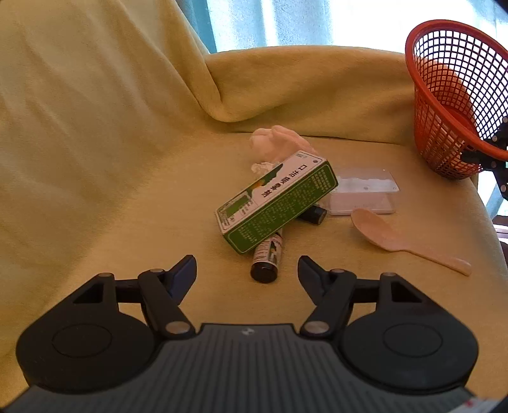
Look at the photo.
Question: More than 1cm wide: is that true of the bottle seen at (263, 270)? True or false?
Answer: true

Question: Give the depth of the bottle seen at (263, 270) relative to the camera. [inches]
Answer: 8in

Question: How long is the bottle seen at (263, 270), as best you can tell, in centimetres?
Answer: 4cm

